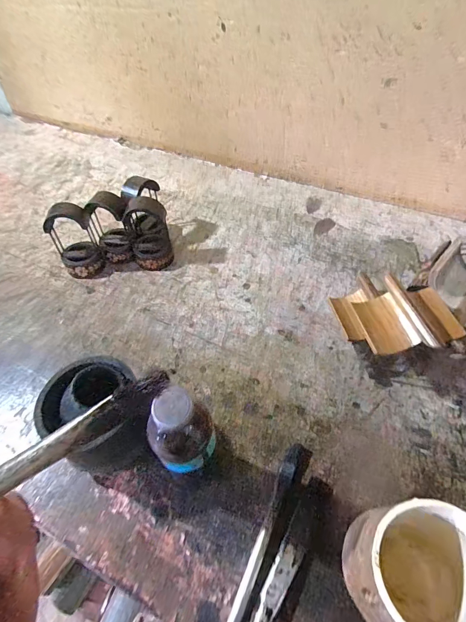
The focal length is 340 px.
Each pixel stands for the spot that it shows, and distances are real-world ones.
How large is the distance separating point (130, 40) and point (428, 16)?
22.90 inches

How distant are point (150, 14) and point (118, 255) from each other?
1.578 ft

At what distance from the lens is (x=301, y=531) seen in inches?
13.83

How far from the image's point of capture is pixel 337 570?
0.333m

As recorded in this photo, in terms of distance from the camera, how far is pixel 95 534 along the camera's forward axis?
36.5cm

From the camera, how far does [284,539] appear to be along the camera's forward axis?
1.142 ft

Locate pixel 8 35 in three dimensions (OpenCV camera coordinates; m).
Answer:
(-0.607, -0.742, 0.913)

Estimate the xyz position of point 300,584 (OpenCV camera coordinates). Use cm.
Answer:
(6.6, 26.7, 32.9)

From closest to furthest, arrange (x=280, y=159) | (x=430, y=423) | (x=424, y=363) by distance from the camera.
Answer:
(x=430, y=423)
(x=424, y=363)
(x=280, y=159)

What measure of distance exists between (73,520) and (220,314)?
32.3cm

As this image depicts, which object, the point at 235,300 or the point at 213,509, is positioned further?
the point at 235,300

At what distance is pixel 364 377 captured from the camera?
468mm

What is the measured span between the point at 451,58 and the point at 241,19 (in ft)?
1.139

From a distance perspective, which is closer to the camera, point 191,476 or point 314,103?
point 191,476

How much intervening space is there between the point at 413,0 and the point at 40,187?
2.574 ft

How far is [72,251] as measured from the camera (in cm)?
60.0

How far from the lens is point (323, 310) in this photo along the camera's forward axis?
0.542 metres

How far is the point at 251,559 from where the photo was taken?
1.117 feet

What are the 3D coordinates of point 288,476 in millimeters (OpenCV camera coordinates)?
(64, 189, 387)

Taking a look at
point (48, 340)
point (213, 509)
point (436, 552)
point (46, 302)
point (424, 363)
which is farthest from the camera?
point (46, 302)

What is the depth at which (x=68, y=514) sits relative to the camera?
1.237ft

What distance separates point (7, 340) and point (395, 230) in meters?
0.700

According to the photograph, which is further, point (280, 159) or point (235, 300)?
point (280, 159)
